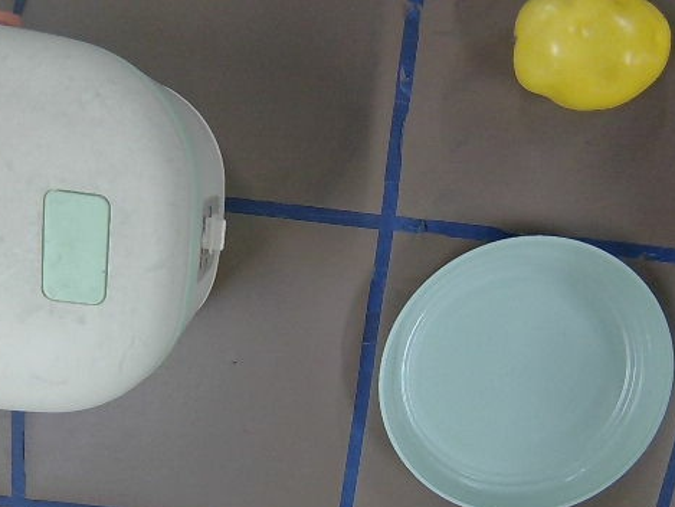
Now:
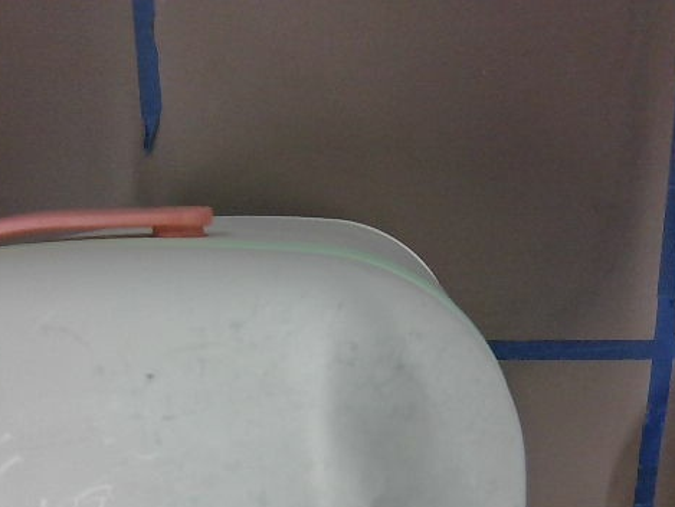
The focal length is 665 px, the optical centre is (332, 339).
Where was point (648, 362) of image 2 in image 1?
[376, 231]
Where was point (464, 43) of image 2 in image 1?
out of view
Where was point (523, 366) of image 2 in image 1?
[286, 224]
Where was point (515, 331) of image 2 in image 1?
[282, 196]
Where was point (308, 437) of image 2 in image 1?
[39, 129]
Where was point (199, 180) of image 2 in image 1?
hidden
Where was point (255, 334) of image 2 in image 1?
[13, 63]
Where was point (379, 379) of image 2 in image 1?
[84, 100]
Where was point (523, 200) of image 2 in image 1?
[292, 96]
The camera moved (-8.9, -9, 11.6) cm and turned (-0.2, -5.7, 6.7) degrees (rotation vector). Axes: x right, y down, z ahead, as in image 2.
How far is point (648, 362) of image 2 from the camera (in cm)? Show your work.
In image 1: (376, 231)
Lens distortion: small
With the camera's turn undone = (376, 231) rotated by (0.2, 5.7, -6.7) degrees = (430, 219)
Shift in x = 430 - 648 = -218 px
Pixels from centre = 430 - 332 = 98 px
Depth = (focal length * move right - pixels from centre * move ahead) / shift = (665 * (-8.9) - 98 * 11.6) / (-218) = (-5918.5 - 1136.8) / (-218) = -7055.3 / (-218) = 32.4 cm
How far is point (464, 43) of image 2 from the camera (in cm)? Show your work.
In image 1: out of view, so can't triangulate
Depth ≈ 29.1 cm
